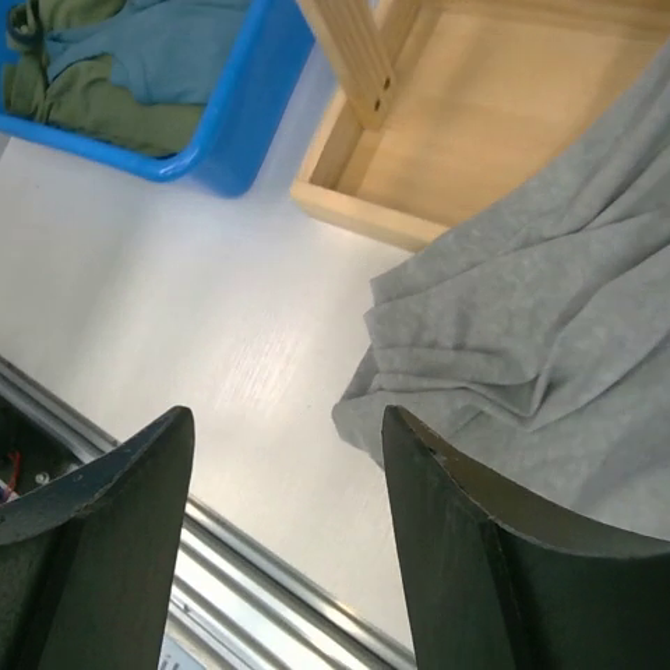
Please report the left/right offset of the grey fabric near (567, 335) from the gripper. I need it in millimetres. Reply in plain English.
It's 174 millimeters to the right.
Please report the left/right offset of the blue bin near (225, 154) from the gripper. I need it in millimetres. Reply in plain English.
It's 61 millimeters to the left.
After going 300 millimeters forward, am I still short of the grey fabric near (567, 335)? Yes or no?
No
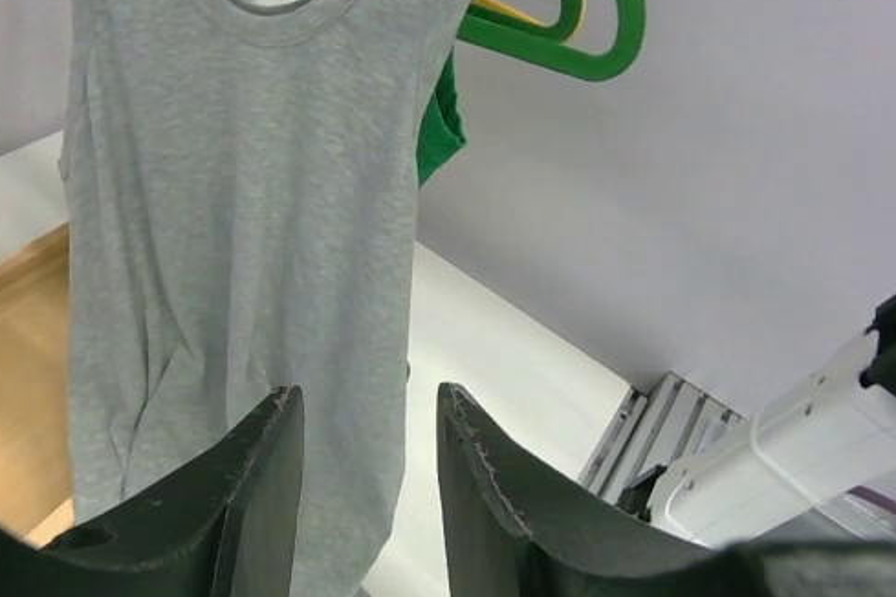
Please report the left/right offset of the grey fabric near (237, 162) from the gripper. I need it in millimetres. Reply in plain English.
It's 78 millimeters to the left.
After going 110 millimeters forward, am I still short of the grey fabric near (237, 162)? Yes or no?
Yes
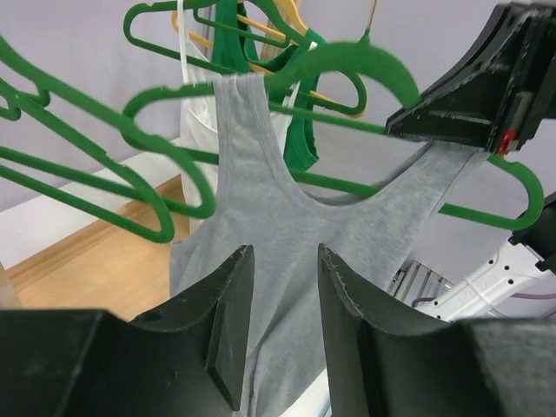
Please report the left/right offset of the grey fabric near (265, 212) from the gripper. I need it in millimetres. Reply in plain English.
It's 20 millimeters to the left.
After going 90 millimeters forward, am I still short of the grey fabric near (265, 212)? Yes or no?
Yes
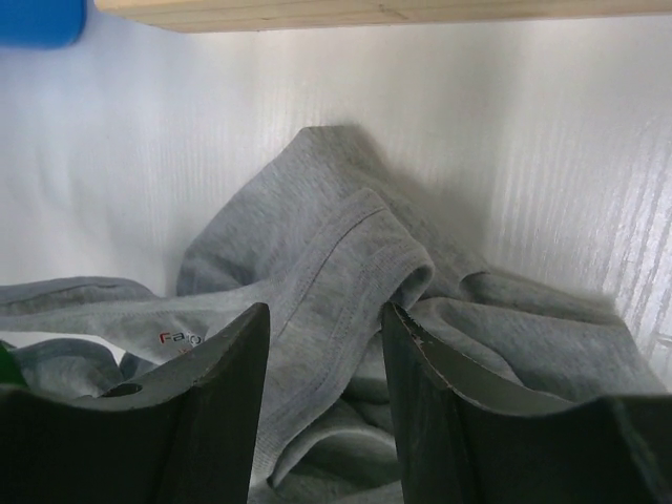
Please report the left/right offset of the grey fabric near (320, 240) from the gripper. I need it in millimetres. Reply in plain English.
It's 2 millimeters to the left.
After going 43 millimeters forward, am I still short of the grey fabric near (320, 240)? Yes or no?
No
